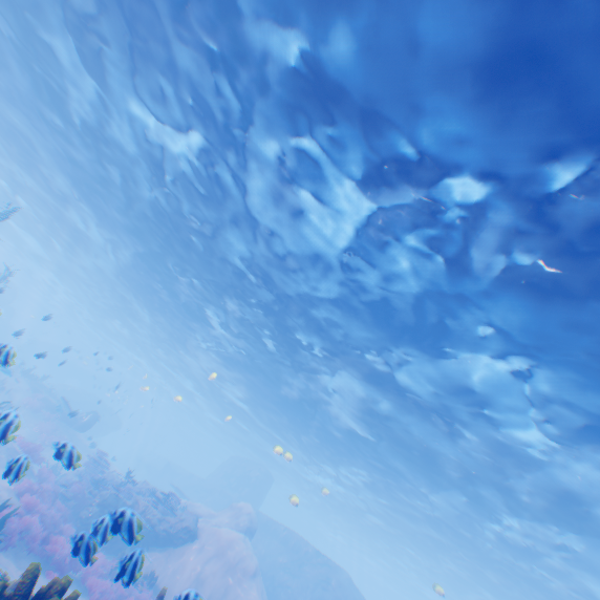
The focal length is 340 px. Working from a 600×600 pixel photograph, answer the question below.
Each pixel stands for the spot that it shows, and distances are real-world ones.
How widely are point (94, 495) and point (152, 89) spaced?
1845cm

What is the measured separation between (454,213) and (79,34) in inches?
576

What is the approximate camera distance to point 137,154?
50.3ft

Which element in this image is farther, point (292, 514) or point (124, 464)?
point (292, 514)

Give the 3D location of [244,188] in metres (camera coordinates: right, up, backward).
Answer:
(-2.12, 4.27, -12.97)

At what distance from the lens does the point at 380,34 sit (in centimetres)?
752

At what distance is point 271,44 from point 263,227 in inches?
244

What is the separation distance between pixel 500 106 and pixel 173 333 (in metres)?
28.7

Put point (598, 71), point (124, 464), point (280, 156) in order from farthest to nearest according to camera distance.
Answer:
point (124, 464) → point (280, 156) → point (598, 71)

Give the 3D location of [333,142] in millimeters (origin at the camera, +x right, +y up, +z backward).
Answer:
(946, 4524, -9771)

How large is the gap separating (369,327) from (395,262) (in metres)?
3.91

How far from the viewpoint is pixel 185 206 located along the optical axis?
16.0 m

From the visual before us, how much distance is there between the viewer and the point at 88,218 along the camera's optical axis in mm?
23420

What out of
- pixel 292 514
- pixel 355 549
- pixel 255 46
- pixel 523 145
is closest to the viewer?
pixel 523 145

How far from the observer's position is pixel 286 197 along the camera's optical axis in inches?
477

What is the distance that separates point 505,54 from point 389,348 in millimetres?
10513

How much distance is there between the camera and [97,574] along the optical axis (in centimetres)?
1152

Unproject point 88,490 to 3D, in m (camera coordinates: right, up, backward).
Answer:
(-10.66, -9.61, -16.58)

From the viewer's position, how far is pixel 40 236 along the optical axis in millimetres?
33178

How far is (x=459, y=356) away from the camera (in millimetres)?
12578

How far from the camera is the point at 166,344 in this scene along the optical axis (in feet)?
112

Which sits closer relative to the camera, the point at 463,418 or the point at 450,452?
the point at 463,418
